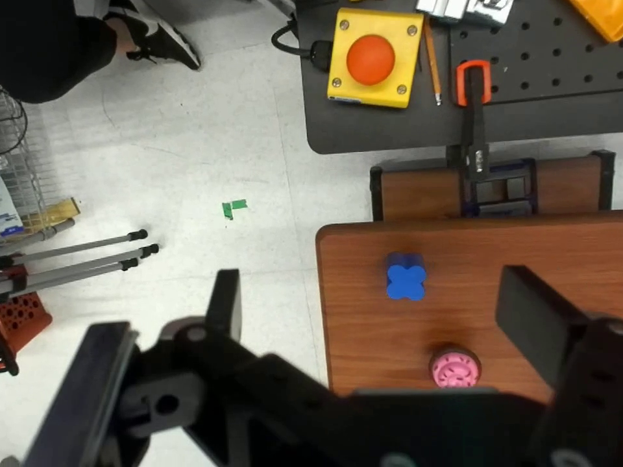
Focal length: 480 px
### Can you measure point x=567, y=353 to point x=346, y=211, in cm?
119.3 cm.

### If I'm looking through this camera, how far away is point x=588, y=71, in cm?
43.7 cm.

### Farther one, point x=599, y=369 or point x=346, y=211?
Point x=346, y=211.

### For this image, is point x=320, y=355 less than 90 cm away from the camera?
No.

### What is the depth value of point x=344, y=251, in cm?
51.9 cm.

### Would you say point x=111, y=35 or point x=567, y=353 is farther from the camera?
Point x=111, y=35.

